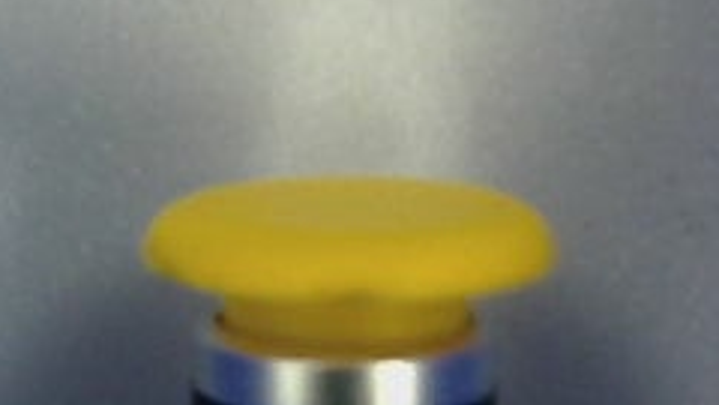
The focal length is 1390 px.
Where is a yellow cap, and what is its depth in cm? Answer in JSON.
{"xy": [322, 262], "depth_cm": 13.8}
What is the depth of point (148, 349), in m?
0.174
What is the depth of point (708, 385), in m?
0.168
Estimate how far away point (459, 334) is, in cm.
13.7
